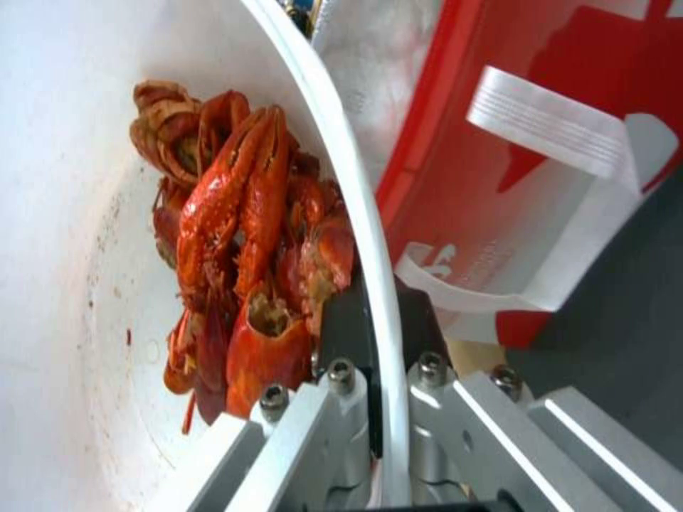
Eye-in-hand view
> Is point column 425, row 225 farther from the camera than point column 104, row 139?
yes
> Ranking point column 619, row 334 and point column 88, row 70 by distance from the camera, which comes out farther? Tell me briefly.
Point column 619, row 334.
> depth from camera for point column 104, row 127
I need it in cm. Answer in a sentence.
It's about 18.9 centimeters away.
